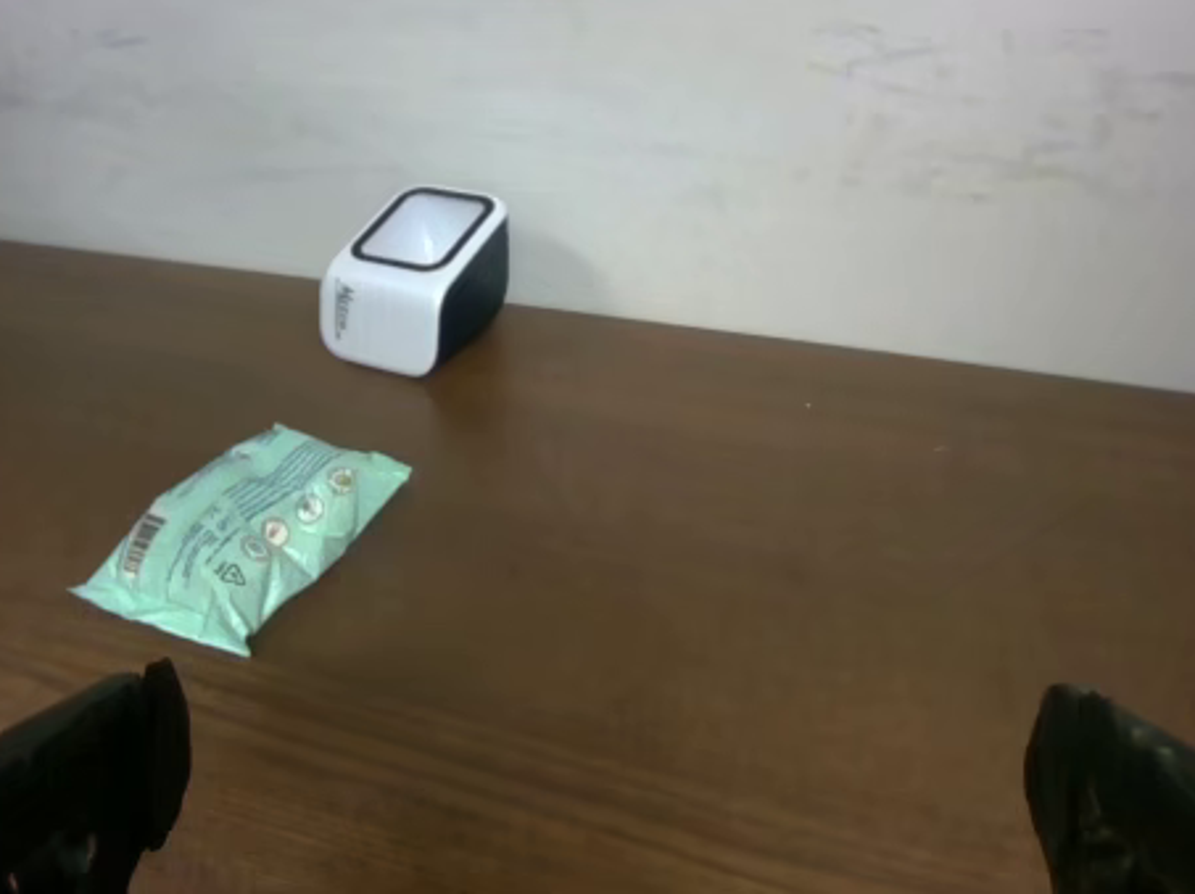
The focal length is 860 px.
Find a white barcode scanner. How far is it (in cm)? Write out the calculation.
Pixel: (415, 283)
Endpoints: (346, 356), (500, 202)
Size in the image = sqrt((500 - 346)^2 + (356 - 202)^2) = 218 px
Actual size ≈ 14.5 cm
Depth = focal length * actual size / size in the image = 860 * 14.5 / 218 = 57.2 cm
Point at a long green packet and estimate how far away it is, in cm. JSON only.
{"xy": [233, 541], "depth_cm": 33.4}
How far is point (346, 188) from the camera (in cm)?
65.1
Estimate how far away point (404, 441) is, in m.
0.479
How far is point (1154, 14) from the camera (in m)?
0.476
